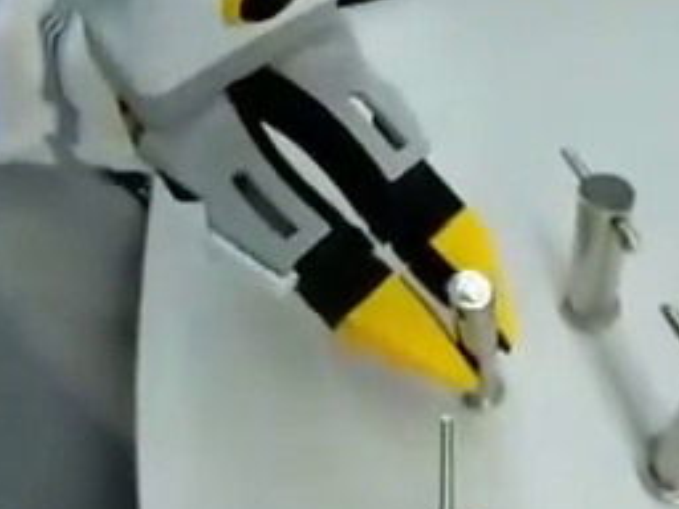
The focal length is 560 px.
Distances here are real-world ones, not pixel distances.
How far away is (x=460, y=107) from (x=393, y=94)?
0.145m

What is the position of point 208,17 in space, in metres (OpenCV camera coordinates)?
(-0.035, -0.059, 0.130)

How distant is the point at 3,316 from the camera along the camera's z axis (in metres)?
0.231

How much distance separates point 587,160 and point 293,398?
18.7 centimetres

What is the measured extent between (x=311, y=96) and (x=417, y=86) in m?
0.184

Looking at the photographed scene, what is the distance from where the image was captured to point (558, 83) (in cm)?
31.6

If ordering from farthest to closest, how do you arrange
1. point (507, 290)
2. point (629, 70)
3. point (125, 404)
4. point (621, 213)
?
point (629, 70), point (125, 404), point (507, 290), point (621, 213)

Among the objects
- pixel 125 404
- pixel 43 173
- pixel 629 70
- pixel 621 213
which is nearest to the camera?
pixel 621 213

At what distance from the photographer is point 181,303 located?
0.885 ft

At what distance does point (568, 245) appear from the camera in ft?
0.767

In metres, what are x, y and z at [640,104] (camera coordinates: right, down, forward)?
(0.173, -0.091, 0.287)

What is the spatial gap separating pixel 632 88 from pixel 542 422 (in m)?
0.226

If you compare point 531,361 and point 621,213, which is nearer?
point 621,213

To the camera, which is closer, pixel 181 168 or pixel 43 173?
pixel 181 168

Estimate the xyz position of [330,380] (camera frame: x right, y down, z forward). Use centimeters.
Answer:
(-0.4, 5.0, 22.0)

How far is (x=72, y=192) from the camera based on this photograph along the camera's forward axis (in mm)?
299

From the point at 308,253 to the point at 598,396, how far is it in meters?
0.116

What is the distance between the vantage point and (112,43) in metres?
0.135

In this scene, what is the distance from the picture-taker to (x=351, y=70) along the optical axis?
18.6cm

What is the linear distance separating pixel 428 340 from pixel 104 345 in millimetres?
182

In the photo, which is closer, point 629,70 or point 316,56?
point 316,56

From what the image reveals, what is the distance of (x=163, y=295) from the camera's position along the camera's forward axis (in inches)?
10.91

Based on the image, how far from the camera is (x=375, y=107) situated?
0.186m
